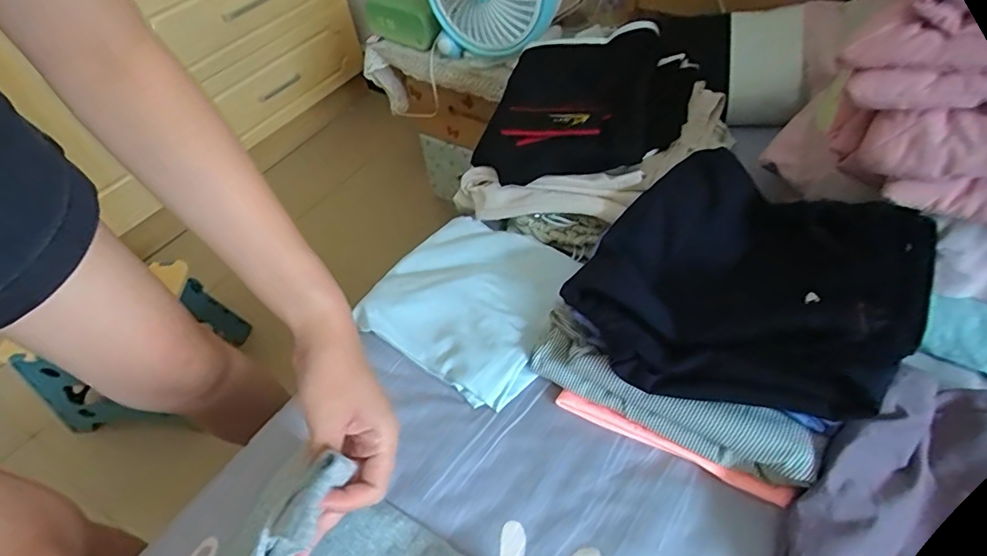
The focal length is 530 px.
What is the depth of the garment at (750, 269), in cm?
43.8
